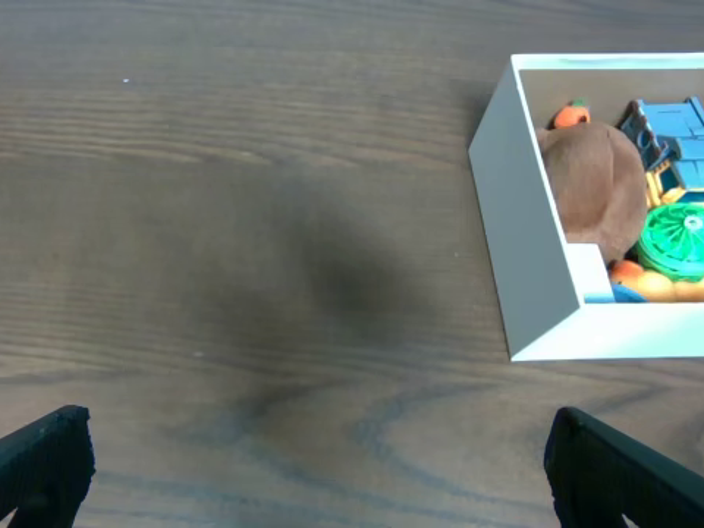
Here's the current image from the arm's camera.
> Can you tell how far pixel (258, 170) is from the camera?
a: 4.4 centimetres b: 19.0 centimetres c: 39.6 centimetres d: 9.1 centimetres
c: 39.6 centimetres
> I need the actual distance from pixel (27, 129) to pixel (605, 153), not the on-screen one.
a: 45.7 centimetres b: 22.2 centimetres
a: 45.7 centimetres
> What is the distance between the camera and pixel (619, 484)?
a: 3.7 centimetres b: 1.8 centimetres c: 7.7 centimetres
c: 7.7 centimetres
